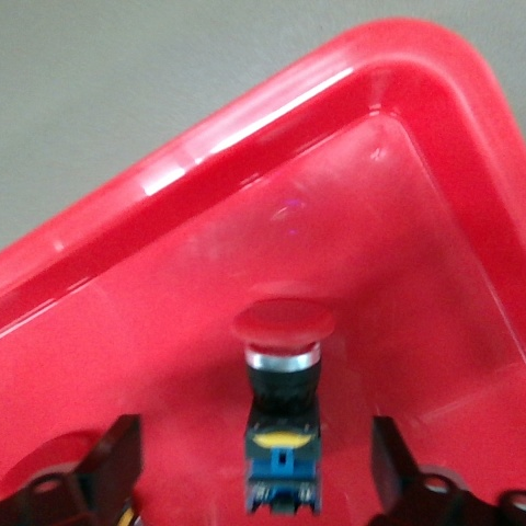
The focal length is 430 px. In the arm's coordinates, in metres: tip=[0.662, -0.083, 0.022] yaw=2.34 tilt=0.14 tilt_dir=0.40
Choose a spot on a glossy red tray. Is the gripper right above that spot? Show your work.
Glossy red tray: at (369, 185)
Going straight down, the gripper lands at: (257, 428)
Gap right in the image ~ 0.045 m
Gap up in the image ~ 0.091 m
Image right, in the arm's axes = (cos(yaw), sin(yaw)) = (cos(2.34), sin(2.34)) = (-0.696, 0.718)
Image up, in the arm's axes = (-sin(yaw), cos(yaw)) = (-0.718, -0.696)
Move = gap right * image right + gap up * image up = 0.045 * (-0.696, 0.718) + 0.091 * (-0.718, -0.696) = (-0.097, -0.031) m
New position = tip + move = (0.662, -0.083) + (-0.097, -0.031) = (0.565, -0.114) m
Distance to move = sqrt((-0.097)**2 + (-0.031)**2) = 0.102 m
Lined up (within 0.02 m)? 0.102 >= 0.02, so no
